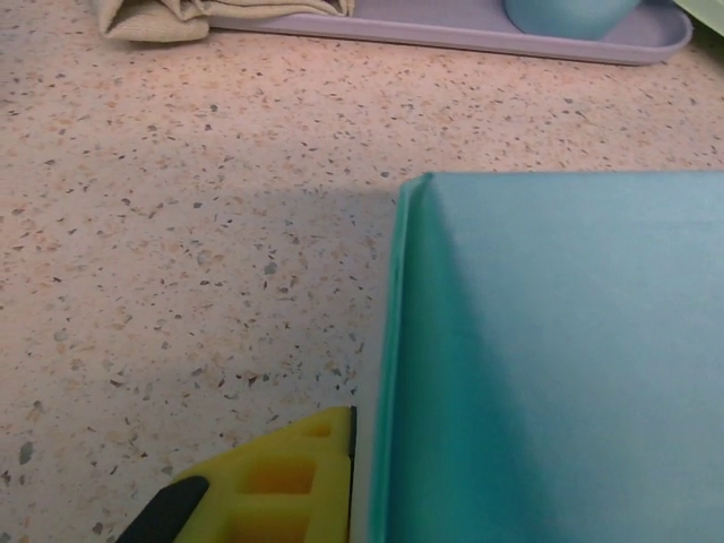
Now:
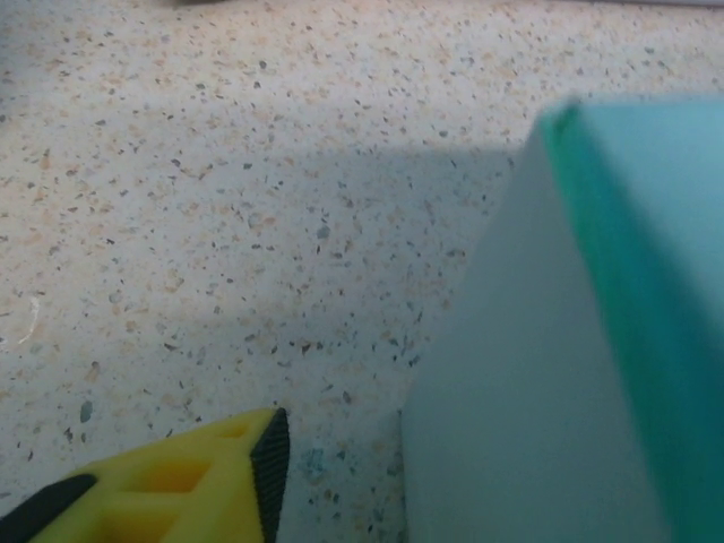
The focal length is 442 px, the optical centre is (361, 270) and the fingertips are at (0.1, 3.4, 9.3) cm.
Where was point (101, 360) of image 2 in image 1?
[44, 399]
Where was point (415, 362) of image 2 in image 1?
[357, 390]
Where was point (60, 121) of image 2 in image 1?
[7, 160]
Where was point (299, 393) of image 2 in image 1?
[245, 424]
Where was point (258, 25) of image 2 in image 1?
[210, 70]
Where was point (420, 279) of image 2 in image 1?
[362, 312]
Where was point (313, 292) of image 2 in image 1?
[260, 326]
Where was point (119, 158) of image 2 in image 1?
[68, 197]
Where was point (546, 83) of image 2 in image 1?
[479, 128]
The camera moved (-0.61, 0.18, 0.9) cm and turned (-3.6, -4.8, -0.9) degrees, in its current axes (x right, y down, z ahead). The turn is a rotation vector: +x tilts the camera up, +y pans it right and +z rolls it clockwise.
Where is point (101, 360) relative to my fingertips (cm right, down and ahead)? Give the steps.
Same point in image 1: (44, 399)
Lens distortion: small
Corrected for the turn = (44, 399) rotated by (3.6, 4.8, 0.9) degrees = (100, 359)
Shift in x = 100 − 101 = -1 px, too small to triangulate
Depth ≈ 12.5 cm
Right of the camera ≈ -7.5 cm
Down from the camera ≈ 2.6 cm
From the fingertips = (right, down, depth) − fingertips = (-7.5, 2.6, 12.5) − (0.1, 3.4, 9.3) = (-7.6, -0.8, 3.2) cm
Would the fingertips close on that exact spot? no
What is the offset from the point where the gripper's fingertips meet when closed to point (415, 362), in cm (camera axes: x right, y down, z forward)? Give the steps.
Same point in image 1: (357, 390)
Lens distortion: small
Corrected for the turn = (357, 390) rotated by (3.6, 4.8, 0.9) degrees = (392, 361)
Shift in x = 392 − 415 = -23 px
Pixels from centre = 392 − 361 = 31 px
Depth = (focal length × move right − pixels from centre × move ahead) / shift = (442 × (-0.61) − 31 × 0.9) / (-23) = (-269.62 − 27.9) / (-23) = -297.52 / (-23) = 12.9 cm
Right of the camera = (x − centre x) × depth / focal length = (415 − 361) × 12.9 / 442 = 1.6 cm
Down from the camera = (y − centre y) × depth / focal length = (362 − 270) × 12.9 / 442 = 2.7 cm
From the fingertips = (right, down, depth) − fingertips = (1.6, 2.7, 12.9) − (0.1, 3.4, 9.3) = (1.5, -0.7, 3.6) cm
Would the fingertips close on that exact spot? no
